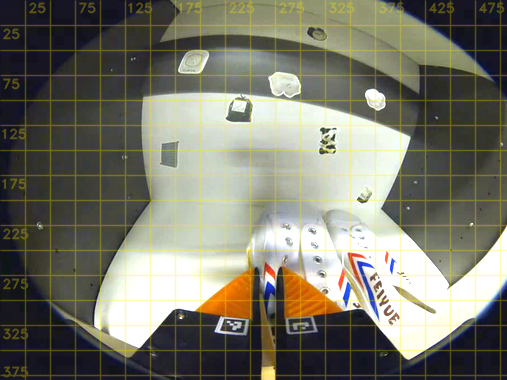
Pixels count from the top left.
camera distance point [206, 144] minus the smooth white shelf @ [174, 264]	0.078 m
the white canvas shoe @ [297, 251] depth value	0.154 m
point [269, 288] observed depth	0.111 m
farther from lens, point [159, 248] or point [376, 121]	point [376, 121]
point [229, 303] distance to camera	0.082 m
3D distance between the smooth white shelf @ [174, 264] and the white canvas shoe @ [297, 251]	0.127 m
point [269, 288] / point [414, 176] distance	0.353 m
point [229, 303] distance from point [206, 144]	0.217 m
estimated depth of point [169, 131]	0.217 m
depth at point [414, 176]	0.245 m
